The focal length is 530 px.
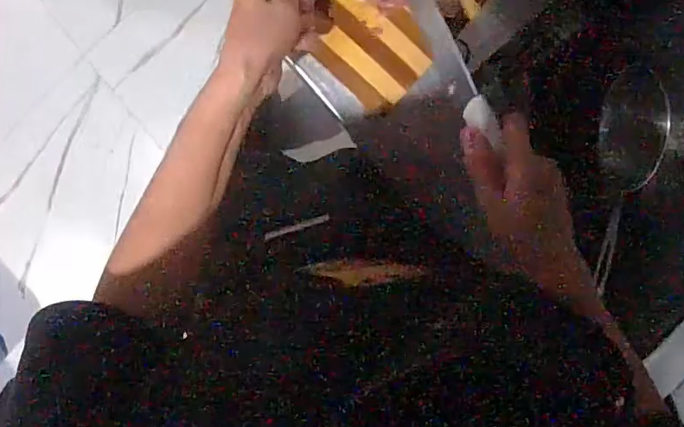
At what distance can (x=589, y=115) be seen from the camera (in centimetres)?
49.6

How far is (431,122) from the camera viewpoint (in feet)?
1.58

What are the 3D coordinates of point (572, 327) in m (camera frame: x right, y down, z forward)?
(0.241, 0.116, 0.505)

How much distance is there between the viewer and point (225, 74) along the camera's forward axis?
1.118 feet

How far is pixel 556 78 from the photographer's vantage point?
48.5 cm

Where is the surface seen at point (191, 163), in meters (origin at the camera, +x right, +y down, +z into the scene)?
(-0.101, -0.034, 0.347)

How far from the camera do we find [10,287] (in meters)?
1.34

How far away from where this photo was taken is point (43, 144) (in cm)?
122.0

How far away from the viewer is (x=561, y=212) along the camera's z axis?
0.49 meters

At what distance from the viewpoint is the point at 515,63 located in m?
0.48

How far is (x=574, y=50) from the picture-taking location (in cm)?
48.8

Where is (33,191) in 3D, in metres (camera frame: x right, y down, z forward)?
(-0.815, -0.058, 1.242)
